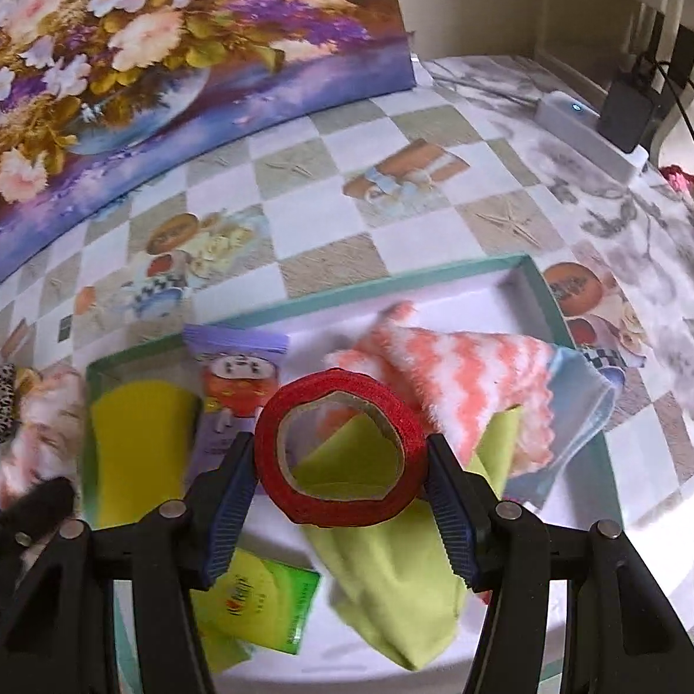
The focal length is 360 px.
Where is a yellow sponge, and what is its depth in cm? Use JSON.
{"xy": [142, 425], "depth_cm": 17.8}
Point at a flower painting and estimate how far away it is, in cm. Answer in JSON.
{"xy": [178, 70], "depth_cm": 24.2}
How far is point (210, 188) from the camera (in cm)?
28.9
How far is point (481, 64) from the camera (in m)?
0.321
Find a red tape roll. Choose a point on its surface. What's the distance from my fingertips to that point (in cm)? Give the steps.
Where the fingertips would meet: pixel (339, 444), depth ~ 12.9 cm
Red tape roll: pixel (337, 385), depth ~ 11.9 cm
Forward = object depth - fingertip depth = 11.9 - 12.9 = -1.0 cm
Right of the fingertips ~ -0.1 cm
Down from the fingertips ~ -2.3 cm
Total distance = sqrt(forward**2 + right**2 + down**2) = sqrt((-1.0)**2 + (-0.1)**2 + (-2.3)**2) = 2.5 cm
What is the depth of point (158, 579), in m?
0.053
